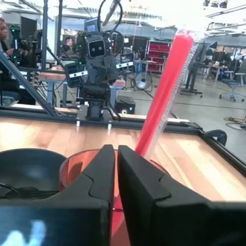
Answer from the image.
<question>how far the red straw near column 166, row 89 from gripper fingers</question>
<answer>about 4.4 cm</answer>
